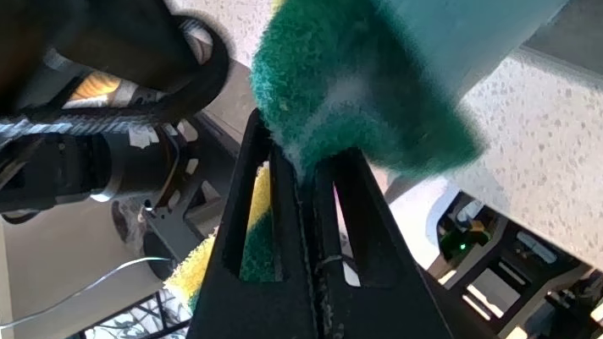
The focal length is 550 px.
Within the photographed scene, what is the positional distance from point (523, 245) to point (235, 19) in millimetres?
801

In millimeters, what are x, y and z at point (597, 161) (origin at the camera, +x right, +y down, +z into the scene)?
(167, -5, 328)

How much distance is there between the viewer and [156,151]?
59.0cm

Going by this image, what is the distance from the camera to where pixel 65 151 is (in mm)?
494

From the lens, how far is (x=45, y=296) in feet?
5.534

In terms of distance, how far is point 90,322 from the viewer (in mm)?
1854

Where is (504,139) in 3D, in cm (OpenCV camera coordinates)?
(12.7, -1.9, 36.0)

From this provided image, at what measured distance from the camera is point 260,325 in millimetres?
74

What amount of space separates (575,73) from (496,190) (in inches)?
3.50

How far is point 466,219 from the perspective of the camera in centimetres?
115.2

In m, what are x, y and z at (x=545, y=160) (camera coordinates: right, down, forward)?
(0.147, -0.006, 0.346)

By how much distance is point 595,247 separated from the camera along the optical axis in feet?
1.128

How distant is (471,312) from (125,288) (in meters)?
1.604

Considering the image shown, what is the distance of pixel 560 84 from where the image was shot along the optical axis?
32.7 centimetres

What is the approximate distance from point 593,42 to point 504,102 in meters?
0.081

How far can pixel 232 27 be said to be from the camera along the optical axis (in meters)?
0.493

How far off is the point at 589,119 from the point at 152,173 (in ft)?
1.384
